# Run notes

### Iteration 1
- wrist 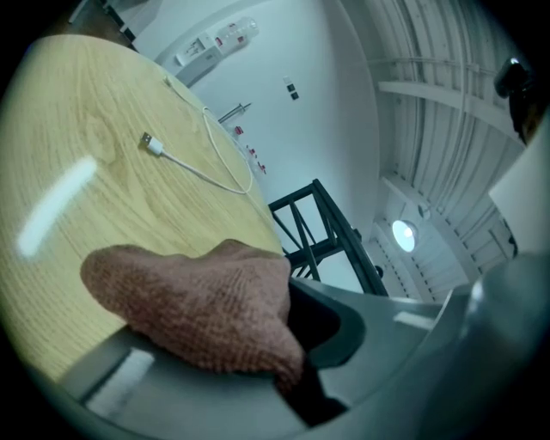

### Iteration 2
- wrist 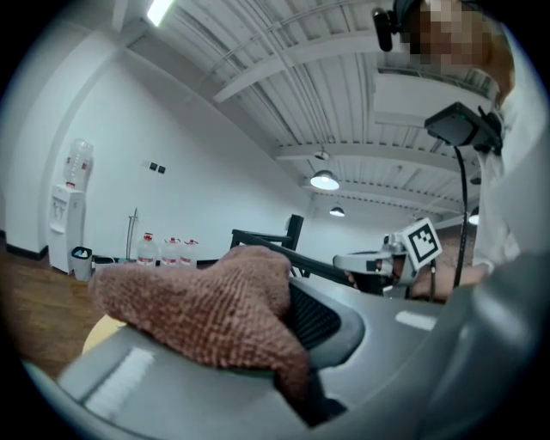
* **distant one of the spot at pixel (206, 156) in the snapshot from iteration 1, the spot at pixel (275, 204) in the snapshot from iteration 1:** the spot at pixel (275, 204) in the snapshot from iteration 1
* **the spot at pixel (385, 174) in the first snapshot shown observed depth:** 2.12 m
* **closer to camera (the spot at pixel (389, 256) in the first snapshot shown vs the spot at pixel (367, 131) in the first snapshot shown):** the spot at pixel (367, 131) in the first snapshot shown
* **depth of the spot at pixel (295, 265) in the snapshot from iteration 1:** 1.55 m
